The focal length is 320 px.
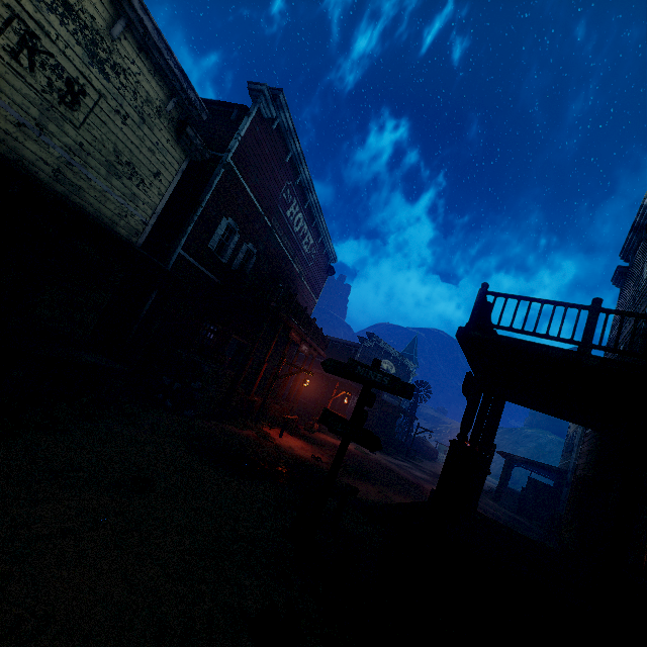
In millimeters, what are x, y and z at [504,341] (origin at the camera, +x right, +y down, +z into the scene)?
(3495, 341, 6230)

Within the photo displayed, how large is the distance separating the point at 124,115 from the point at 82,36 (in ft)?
5.12

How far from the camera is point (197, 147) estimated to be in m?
10.2

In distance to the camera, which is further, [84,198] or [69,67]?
[84,198]

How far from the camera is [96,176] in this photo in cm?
809

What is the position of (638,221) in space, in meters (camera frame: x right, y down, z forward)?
(11.62, -3.75, 11.94)

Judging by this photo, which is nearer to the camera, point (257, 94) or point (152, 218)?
point (152, 218)

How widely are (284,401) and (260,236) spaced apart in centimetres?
970

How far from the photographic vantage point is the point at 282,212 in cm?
1716

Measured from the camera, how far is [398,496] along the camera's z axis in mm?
12195

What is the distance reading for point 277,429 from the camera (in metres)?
15.5

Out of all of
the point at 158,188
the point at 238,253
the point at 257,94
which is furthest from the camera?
the point at 238,253

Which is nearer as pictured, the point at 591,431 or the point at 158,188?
the point at 158,188

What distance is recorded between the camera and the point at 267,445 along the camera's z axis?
11531 mm

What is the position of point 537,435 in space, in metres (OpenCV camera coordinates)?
(51.47, 26.89, 77.88)

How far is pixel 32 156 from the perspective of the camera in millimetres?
6816

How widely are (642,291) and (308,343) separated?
13.6 meters

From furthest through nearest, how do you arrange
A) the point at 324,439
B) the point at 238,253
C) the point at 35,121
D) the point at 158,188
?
1. the point at 324,439
2. the point at 238,253
3. the point at 158,188
4. the point at 35,121

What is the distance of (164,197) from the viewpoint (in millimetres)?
10055

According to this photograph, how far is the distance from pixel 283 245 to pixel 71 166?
37.9 ft

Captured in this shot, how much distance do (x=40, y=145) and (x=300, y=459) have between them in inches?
437

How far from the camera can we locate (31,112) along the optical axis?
21.6ft

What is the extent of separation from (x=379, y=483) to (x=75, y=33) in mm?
15983
